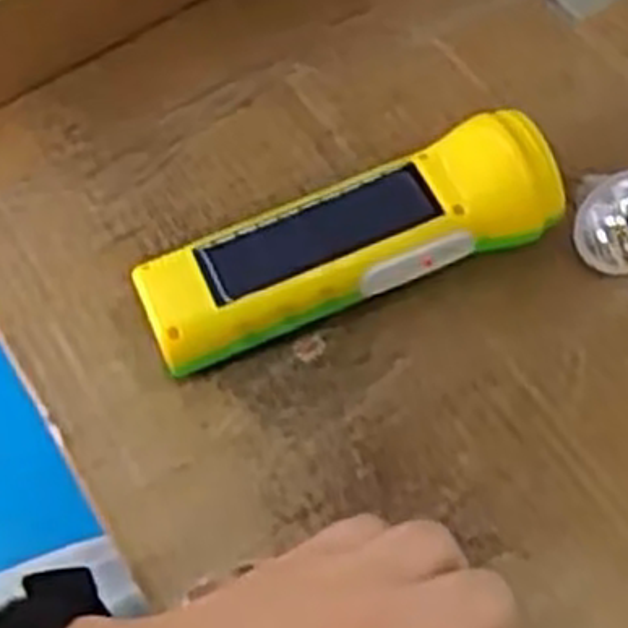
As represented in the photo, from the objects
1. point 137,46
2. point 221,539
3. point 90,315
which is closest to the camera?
point 221,539

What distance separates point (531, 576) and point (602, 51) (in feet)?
0.81

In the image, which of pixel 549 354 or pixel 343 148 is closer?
pixel 549 354

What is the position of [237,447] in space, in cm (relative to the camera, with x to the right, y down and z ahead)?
(-2.8, 4.8, 44.6)

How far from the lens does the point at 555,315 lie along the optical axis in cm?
47.4

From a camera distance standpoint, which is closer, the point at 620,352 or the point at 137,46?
the point at 620,352

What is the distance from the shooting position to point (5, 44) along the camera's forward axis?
484 mm

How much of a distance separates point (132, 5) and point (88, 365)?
0.540 feet

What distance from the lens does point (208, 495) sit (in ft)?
1.43

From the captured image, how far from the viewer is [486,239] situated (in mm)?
459

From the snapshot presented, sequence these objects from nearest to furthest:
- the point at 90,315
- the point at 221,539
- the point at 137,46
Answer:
1. the point at 221,539
2. the point at 90,315
3. the point at 137,46

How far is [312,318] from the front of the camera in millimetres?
460

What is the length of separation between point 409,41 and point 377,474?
20.9 cm

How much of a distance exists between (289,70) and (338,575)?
0.850 feet

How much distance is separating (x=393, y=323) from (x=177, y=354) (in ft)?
0.28

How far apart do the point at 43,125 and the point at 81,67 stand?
0.04 metres

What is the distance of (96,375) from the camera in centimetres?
46.1

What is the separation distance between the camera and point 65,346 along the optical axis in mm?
466

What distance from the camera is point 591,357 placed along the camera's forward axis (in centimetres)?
46.9

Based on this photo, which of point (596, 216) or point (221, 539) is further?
point (596, 216)

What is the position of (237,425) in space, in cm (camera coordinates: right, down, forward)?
(-2.9, 4.1, 45.0)

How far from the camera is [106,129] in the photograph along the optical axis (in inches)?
20.43

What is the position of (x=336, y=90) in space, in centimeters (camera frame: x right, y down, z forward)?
(1.0, -10.1, 53.1)
